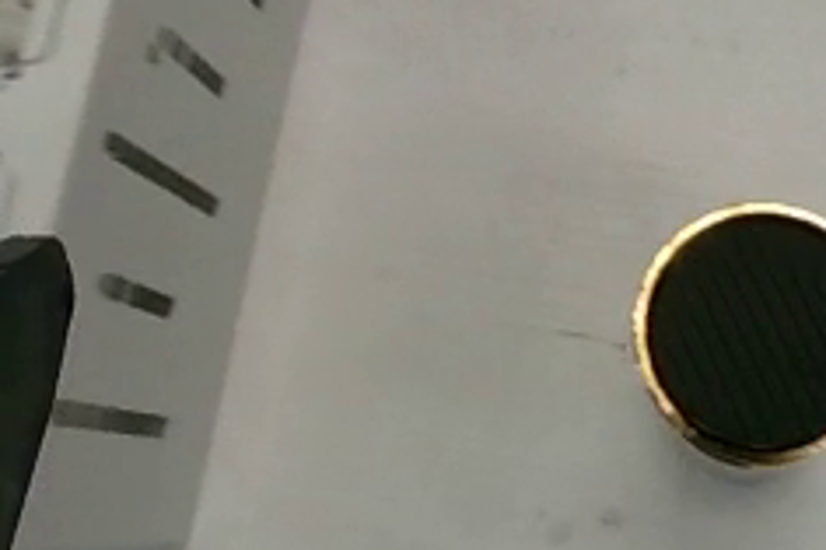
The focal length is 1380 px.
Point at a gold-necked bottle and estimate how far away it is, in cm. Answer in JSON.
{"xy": [743, 334], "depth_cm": 22.5}
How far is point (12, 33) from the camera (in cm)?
42.7
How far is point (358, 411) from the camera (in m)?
0.406
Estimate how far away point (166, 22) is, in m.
0.341
